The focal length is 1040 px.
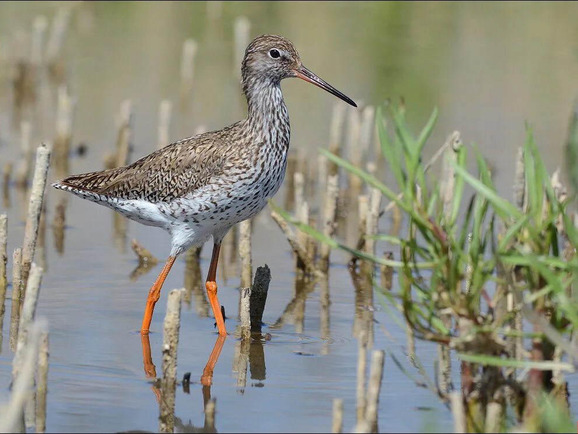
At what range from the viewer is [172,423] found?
6.59 m

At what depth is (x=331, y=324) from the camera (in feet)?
30.1

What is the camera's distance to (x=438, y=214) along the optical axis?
6.14 metres

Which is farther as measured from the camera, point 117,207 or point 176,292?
point 117,207

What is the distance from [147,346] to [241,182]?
4.97 feet

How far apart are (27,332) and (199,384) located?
5.40 ft

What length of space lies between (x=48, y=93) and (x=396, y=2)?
11.9 m

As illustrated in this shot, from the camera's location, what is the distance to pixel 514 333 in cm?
565

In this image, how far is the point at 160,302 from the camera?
9.91m

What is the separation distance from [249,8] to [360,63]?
6.26 m

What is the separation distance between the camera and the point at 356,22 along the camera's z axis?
86.2 ft

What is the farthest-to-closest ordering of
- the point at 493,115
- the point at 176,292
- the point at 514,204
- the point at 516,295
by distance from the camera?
the point at 493,115 → the point at 514,204 → the point at 176,292 → the point at 516,295

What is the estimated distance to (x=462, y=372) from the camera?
6294 mm

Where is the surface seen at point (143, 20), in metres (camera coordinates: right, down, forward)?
(-3.62, -4.91, 25.97)

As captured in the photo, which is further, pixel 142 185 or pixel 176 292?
pixel 142 185

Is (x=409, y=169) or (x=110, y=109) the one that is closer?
(x=409, y=169)

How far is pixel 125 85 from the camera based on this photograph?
1980 cm

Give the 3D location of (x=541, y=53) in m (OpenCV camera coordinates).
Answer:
(5.69, -3.69, 23.49)

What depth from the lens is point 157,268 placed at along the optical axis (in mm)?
10729

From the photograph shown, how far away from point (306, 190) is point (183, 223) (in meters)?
5.40

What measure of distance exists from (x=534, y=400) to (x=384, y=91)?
1374 centimetres

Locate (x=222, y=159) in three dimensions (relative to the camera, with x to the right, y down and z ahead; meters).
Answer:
(-0.54, -0.47, 8.48)

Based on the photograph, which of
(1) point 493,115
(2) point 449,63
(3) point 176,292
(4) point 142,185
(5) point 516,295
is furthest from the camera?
(2) point 449,63
